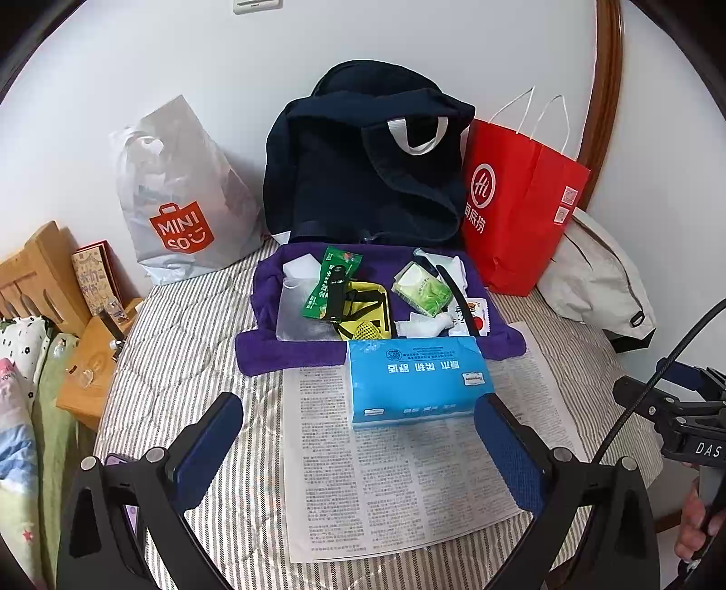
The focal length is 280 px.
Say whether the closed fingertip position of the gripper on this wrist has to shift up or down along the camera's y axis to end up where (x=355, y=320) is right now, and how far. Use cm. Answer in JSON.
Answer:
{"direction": "up", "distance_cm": 2.7}

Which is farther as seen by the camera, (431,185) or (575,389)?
(431,185)

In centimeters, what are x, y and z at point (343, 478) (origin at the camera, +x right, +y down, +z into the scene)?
(-1.5, 16.6, 24.9)

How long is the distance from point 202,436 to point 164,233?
408 millimetres

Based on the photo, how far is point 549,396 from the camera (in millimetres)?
319

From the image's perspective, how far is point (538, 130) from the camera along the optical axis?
44.4 cm

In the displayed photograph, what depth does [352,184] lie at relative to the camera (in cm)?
47.6

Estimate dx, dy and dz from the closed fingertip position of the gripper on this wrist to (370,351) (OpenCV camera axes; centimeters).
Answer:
(1.3, 0.4, 16.1)

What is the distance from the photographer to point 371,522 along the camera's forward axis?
21.5cm

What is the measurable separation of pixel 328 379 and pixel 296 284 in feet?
0.46

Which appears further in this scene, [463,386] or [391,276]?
[391,276]

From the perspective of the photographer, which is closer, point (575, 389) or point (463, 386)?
point (463, 386)

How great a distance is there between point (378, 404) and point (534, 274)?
0.38m

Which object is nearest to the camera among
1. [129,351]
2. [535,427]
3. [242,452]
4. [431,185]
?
[242,452]

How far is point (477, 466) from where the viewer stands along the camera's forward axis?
0.26 m

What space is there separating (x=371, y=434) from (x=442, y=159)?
47.3 cm

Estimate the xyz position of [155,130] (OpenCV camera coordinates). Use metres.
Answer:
(-0.241, -0.218, 0.208)

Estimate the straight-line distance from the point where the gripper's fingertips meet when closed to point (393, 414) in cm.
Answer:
14.9

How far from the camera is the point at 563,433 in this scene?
0.28 metres

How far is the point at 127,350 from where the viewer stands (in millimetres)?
325

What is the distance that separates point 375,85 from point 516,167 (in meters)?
0.28

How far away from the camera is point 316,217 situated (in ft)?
1.54

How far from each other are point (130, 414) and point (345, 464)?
0.951ft

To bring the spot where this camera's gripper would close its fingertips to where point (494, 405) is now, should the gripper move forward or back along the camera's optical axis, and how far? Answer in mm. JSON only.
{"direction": "back", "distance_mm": 40}

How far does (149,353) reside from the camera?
1.079ft

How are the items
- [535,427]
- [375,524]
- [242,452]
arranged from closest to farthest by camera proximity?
[375,524], [242,452], [535,427]

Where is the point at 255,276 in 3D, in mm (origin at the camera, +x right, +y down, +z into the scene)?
(-151, -57, 385)
